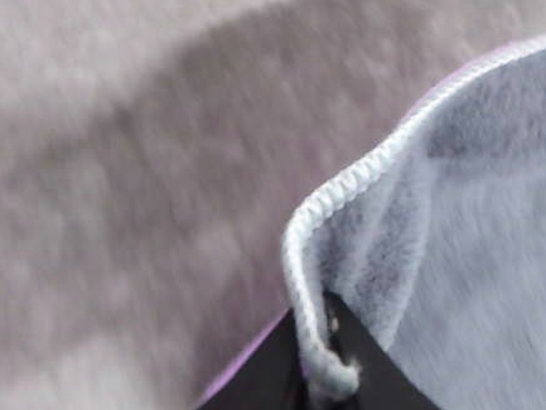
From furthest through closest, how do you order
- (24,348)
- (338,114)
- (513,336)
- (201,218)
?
1. (513,336)
2. (338,114)
3. (201,218)
4. (24,348)

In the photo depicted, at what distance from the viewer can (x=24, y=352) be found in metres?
0.16

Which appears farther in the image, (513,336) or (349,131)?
(513,336)

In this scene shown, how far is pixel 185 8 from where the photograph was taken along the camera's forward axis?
0.18 m

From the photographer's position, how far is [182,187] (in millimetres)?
178

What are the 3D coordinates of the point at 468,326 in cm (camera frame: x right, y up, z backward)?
(7.6, -4.7, -22.0)

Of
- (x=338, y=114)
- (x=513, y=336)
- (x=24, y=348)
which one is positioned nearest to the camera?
(x=24, y=348)

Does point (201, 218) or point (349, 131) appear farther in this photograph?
point (349, 131)

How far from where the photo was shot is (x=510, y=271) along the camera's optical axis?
0.752ft

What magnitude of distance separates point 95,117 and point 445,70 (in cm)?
13.5

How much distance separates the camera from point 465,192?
21.9cm

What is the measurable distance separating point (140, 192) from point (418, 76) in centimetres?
11.5

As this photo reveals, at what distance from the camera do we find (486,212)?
224 millimetres

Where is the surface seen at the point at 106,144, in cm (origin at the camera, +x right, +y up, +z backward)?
(-4.8, 1.8, -17.0)

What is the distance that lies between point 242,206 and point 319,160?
0.03m

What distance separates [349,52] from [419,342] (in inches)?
4.31

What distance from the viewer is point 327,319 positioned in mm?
115

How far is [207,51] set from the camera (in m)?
0.18

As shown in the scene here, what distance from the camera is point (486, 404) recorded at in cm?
22.1

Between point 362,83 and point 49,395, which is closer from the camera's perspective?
point 49,395

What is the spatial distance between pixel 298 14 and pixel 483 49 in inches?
3.42

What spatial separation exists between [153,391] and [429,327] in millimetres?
101

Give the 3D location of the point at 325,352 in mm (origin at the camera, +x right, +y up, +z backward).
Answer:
(9, -26, -100)
